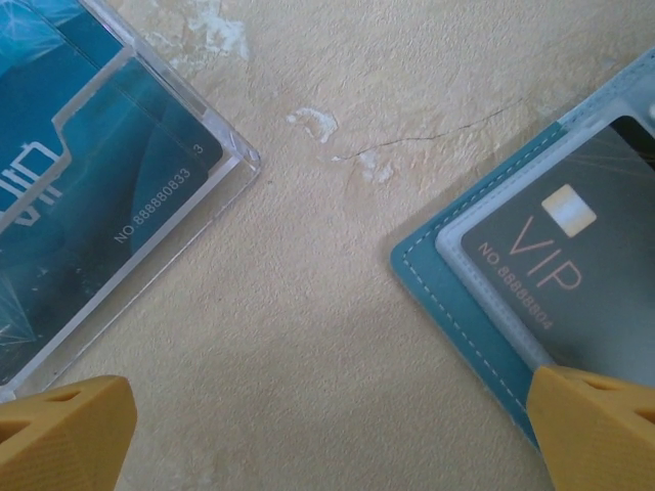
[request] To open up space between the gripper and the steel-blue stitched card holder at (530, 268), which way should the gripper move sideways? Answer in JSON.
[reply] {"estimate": "left"}
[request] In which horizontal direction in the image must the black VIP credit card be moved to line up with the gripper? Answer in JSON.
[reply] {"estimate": "left"}
